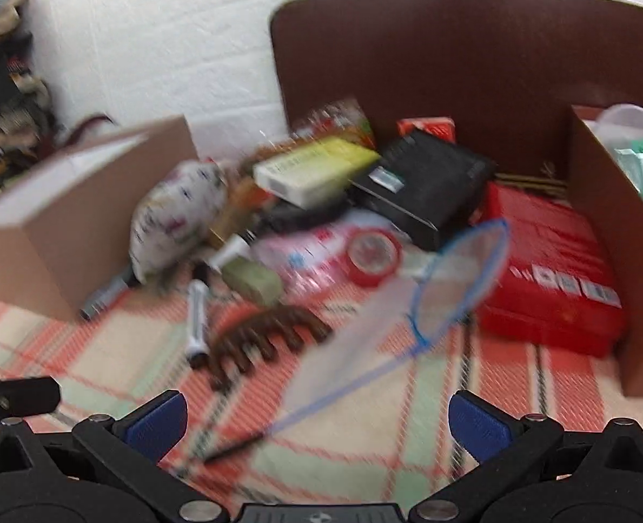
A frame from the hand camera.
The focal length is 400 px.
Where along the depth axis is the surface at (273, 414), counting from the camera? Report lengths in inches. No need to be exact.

9in

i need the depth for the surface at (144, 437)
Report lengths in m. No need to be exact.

0.09m

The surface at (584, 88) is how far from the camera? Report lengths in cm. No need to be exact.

34cm

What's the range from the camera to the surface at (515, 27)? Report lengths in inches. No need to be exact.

13in

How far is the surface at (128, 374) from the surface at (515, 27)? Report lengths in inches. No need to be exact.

19in

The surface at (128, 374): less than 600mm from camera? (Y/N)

Y

